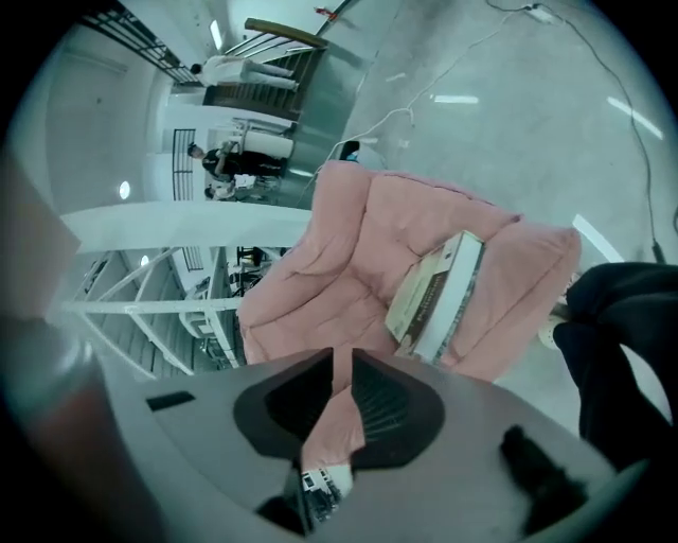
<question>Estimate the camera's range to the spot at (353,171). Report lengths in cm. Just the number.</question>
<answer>46.0</answer>
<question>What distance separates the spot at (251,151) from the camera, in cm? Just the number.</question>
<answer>194.2</answer>
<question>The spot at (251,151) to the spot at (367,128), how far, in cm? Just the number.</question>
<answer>206.5</answer>
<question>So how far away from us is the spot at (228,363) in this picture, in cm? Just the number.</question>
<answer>132.1</answer>
